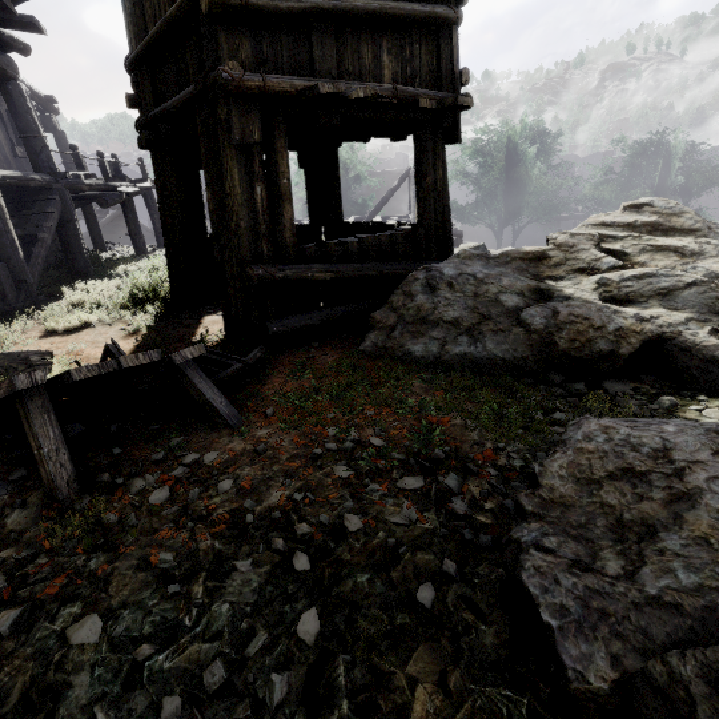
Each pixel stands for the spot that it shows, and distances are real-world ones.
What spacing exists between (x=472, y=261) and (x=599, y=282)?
54.3 inches

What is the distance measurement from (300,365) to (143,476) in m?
1.99

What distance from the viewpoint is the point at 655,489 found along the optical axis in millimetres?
1744

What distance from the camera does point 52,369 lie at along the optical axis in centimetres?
434

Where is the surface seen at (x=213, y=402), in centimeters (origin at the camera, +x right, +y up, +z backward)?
(-123, -36, -355)

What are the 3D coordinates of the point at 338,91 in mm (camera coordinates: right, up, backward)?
(-225, 2856, -4405)

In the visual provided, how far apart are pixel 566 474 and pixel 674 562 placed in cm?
46

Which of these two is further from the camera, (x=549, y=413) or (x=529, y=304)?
(x=529, y=304)

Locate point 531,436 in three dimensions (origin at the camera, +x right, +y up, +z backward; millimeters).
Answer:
(1264, -558, -3225)

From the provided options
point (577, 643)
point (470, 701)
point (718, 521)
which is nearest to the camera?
point (577, 643)

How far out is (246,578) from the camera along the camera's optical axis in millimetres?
2228

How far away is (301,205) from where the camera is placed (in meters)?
43.4

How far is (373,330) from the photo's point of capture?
503 cm

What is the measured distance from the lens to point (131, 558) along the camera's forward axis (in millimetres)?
2378

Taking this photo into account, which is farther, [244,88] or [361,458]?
[244,88]

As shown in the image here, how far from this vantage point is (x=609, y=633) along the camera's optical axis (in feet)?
4.78

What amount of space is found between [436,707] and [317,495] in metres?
1.26

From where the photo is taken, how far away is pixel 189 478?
2947 mm

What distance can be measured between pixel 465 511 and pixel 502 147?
124ft

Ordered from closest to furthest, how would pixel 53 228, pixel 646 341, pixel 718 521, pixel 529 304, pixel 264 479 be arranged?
pixel 718 521
pixel 264 479
pixel 646 341
pixel 529 304
pixel 53 228

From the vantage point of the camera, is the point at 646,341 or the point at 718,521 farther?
the point at 646,341

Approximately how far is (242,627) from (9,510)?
1.94m

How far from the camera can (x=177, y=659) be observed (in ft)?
6.40
